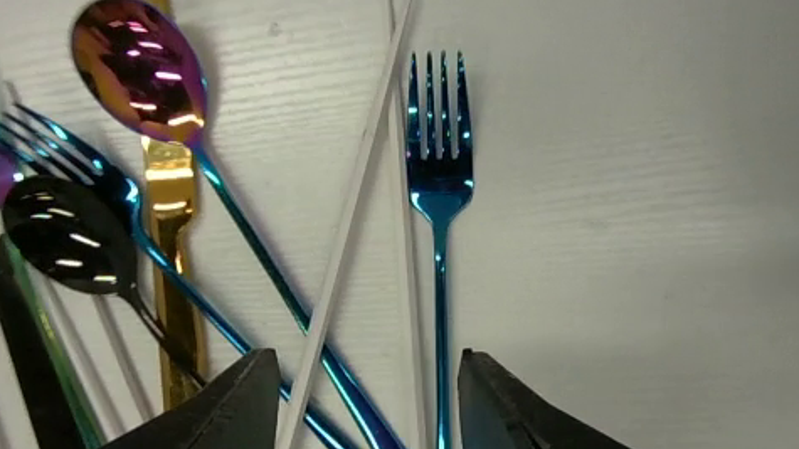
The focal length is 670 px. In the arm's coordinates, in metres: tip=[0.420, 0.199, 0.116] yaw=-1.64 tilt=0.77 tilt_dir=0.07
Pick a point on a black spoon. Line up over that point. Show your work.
Black spoon: pixel (71, 232)
Going straight down, the gripper lands at: (407, 304)
Gap right in the image ≈ -0.123 m
Gap up in the image ≈ 0.028 m
Image right, in the arm's axes = (cos(yaw), sin(yaw)) = (cos(-1.64), sin(-1.64)) = (-0.069, -0.998)
Image up, in the arm's axes = (-sin(yaw), cos(yaw)) = (0.998, -0.069)
Move = gap right * image right + gap up * image up = -0.123 * (-0.069, -0.998) + 0.028 * (0.998, -0.069) = (0.036, 0.121) m
New position = tip + move = (0.420, 0.199) + (0.036, 0.121) = (0.456, 0.320) m
Distance to move = sqrt(0.036^2 + 0.121^2) = 0.126 m
Lined up before moving (within 0.02 m)? 0.126 >= 0.02, so no
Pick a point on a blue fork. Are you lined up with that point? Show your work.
Blue fork: pixel (438, 295)
Going straight down, the gripper lands at: (407, 304)
Gap right in the image ≈ 0.011 m
Gap up in the image ≈ 0.004 m
Image right, in the arm's axes = (cos(yaw), sin(yaw)) = (cos(-1.64), sin(-1.64)) = (-0.069, -0.998)
Image up, in the arm's axes = (-sin(yaw), cos(yaw)) = (0.998, -0.069)
Move = gap right * image right + gap up * image up = 0.011 * (-0.069, -0.998) + 0.004 * (0.998, -0.069) = (0.003, -0.011) m
New position = tip + move = (0.420, 0.199) + (0.003, -0.011) = (0.423, 0.188) m
Distance to move = sqrt(0.003^2 + (-0.011)^2) = 0.011 m
Lined up (within 0.02 m)? 0.011 < 0.02, so yes
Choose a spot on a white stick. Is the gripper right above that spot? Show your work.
White stick: pixel (359, 175)
Going straight down, the gripper lands at: (407, 304)
Gap right in the image ≈ -0.018 m
Gap up in the image ≈ 0.048 m
Image right, in the arm's axes = (cos(yaw), sin(yaw)) = (cos(-1.64), sin(-1.64)) = (-0.069, -0.998)
Image up, in the arm's axes = (-sin(yaw), cos(yaw)) = (0.998, -0.069)
Move = gap right * image right + gap up * image up = -0.018 * (-0.069, -0.998) + 0.048 * (0.998, -0.069) = (0.049, 0.015) m
New position = tip + move = (0.420, 0.199) + (0.049, 0.015) = (0.469, 0.214) m
Distance to move = sqrt(0.049^2 + 0.015^2) = 0.051 m
Lined up (within 0.02 m)? 0.051 >= 0.02, so no
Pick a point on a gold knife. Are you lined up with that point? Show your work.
Gold knife: pixel (172, 226)
Going straight down, the gripper lands at: (407, 304)
Gap right in the image ≈ -0.090 m
Gap up in the image ≈ 0.030 m
Image right, in the arm's axes = (cos(yaw), sin(yaw)) = (cos(-1.64), sin(-1.64)) = (-0.069, -0.998)
Image up, in the arm's axes = (-sin(yaw), cos(yaw)) = (0.998, -0.069)
Move = gap right * image right + gap up * image up = -0.090 * (-0.069, -0.998) + 0.030 * (0.998, -0.069) = (0.036, 0.088) m
New position = tip + move = (0.420, 0.199) + (0.036, 0.088) = (0.456, 0.287) m
Distance to move = sqrt(0.036^2 + 0.088^2) = 0.095 m
Lined up (within 0.02 m)? 0.095 >= 0.02, so no
